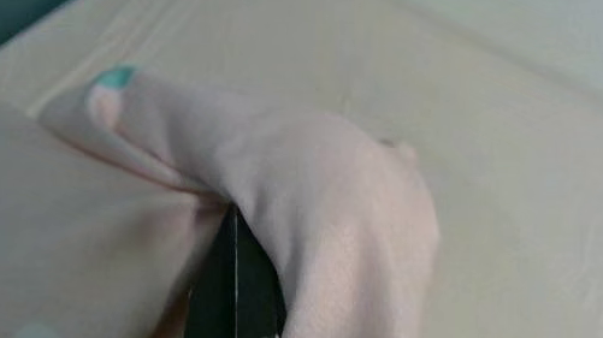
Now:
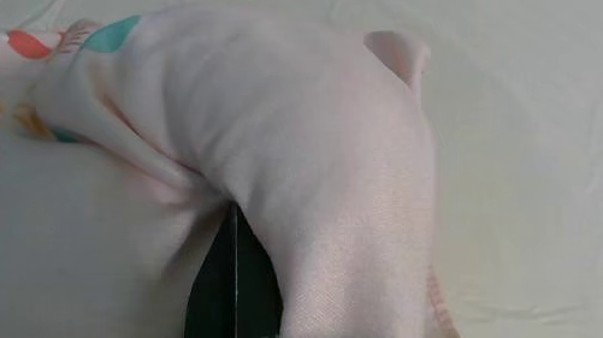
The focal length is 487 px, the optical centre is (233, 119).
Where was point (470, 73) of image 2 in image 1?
[464, 188]
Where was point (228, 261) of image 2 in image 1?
on the gripper
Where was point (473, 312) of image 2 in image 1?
out of view
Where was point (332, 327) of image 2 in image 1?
moved
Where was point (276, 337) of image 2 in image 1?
on the gripper
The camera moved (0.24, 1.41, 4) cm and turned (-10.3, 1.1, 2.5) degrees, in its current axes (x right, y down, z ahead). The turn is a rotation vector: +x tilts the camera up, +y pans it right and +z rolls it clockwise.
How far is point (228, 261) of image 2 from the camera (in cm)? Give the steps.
Same point in image 1: it moves with the camera, so can't triangulate
Depth ≈ 7.8 cm
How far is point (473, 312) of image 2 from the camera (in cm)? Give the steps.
Same point in image 1: out of view, so can't triangulate
Depth ≈ 32.9 cm
